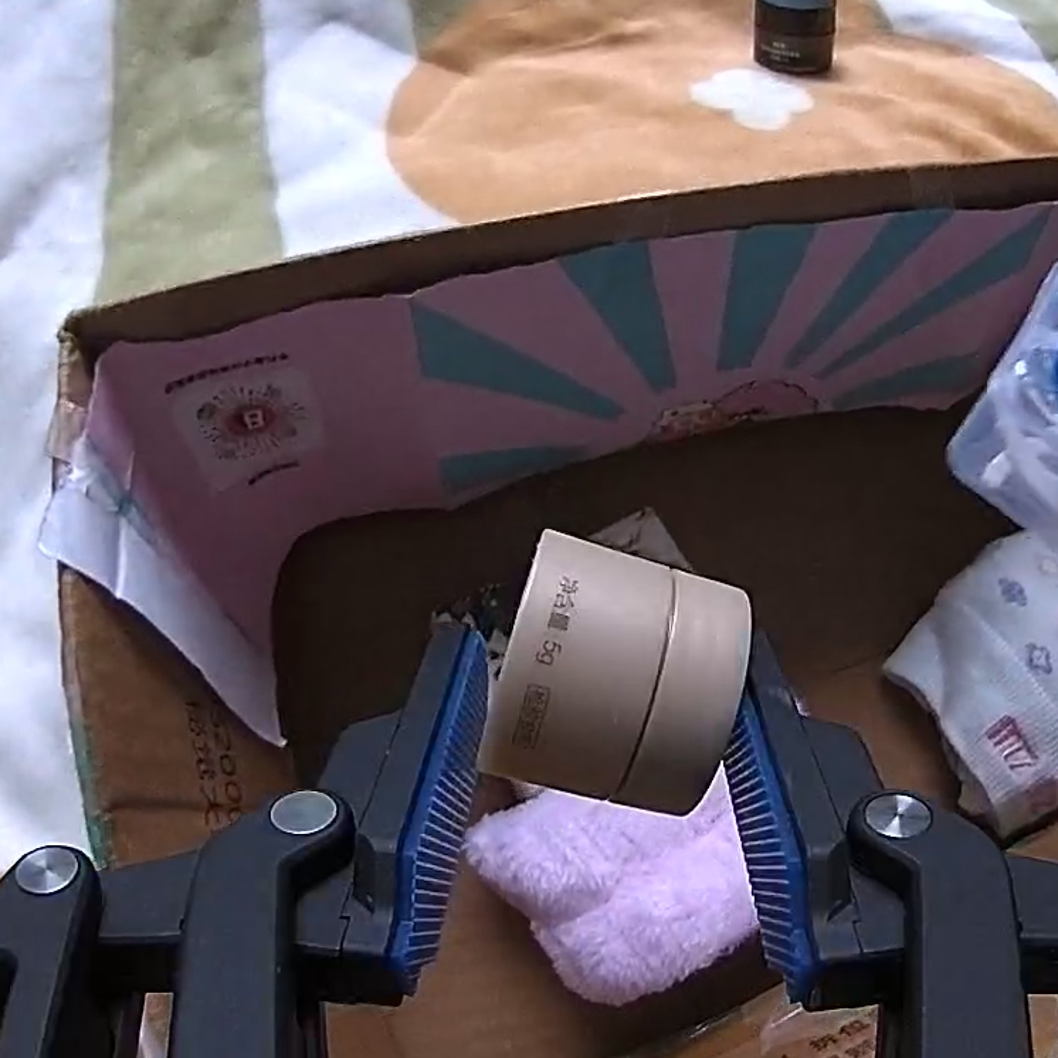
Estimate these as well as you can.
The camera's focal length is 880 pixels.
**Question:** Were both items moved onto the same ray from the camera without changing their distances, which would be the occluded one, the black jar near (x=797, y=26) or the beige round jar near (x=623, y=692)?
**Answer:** the black jar

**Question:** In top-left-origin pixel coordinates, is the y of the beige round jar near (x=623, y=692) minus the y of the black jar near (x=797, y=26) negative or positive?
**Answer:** positive

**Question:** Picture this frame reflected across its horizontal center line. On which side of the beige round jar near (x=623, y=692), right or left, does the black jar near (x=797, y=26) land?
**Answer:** right

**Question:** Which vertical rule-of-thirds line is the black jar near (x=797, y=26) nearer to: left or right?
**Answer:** right

